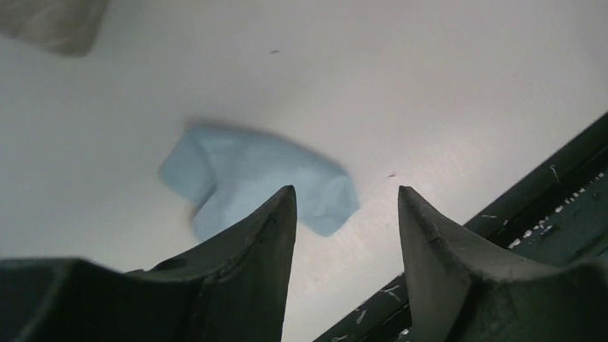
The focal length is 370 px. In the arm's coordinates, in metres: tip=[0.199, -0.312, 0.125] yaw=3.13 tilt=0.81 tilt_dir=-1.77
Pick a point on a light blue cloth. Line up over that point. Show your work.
Light blue cloth: at (228, 166)
Going straight down, the gripper lands at: (317, 162)
Offset right in the image ~ -0.062 m
Offset up in the image ~ -0.001 m
Image right, in the arm's axes = (cos(yaw), sin(yaw)) = (cos(3.13), sin(3.13)) = (-1.000, 0.012)
Image up, in the arm's axes = (-sin(yaw), cos(yaw)) = (-0.012, -1.000)
Move = offset right * image right + offset up * image up = -0.062 * (-1.000, 0.012) + (-0.001) * (-0.012, -1.000) = (0.062, 0.000) m
New position = tip + move = (0.199, -0.312) + (0.062, 0.000) = (0.261, -0.312) m
Length of the move = sqrt(0.062**2 + 0.000**2) = 0.062 m
Lined up before moving (within 0.02 m)? 0.062 >= 0.02, so no
